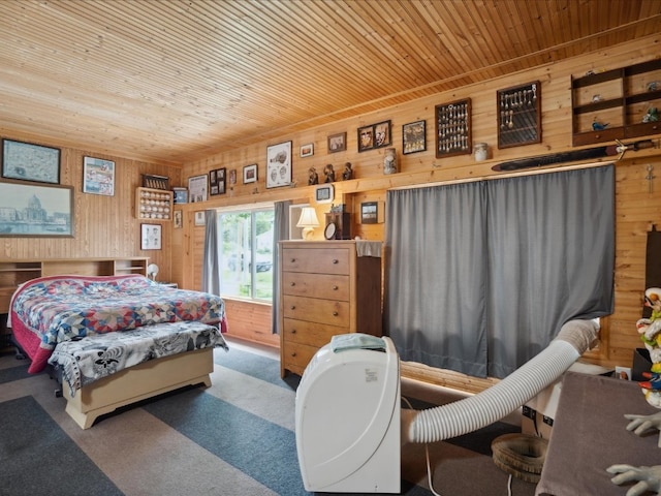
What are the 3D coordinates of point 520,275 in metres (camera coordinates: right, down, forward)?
(1.56, 0.23, 2.95)

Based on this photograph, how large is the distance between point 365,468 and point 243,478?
0.73m

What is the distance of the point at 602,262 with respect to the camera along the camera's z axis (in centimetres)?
260

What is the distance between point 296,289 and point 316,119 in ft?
6.49

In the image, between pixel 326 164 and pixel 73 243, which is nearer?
pixel 326 164

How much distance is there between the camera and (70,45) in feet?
8.55

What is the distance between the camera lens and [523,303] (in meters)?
2.94

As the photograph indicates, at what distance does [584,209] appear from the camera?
8.79 feet

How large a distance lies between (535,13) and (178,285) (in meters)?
5.84

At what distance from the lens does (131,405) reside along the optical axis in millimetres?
2992

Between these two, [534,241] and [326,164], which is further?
[326,164]

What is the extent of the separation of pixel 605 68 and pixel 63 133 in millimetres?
5788

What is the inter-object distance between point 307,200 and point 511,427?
10.0 feet

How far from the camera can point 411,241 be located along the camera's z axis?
3.51 m

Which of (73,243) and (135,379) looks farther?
(73,243)

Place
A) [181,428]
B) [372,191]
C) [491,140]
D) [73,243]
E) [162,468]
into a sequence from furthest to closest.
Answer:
[73,243], [372,191], [491,140], [181,428], [162,468]

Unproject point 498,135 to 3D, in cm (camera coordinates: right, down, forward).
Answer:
(145, -97, 309)

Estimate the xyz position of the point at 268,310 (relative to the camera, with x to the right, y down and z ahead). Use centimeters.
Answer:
(-87, 87, 497)

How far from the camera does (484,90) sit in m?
3.17

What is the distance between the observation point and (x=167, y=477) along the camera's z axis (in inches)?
81.3

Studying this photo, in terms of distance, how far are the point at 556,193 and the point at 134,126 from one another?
4.54 meters

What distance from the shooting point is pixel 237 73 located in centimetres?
306

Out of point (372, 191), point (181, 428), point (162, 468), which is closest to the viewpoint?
point (162, 468)
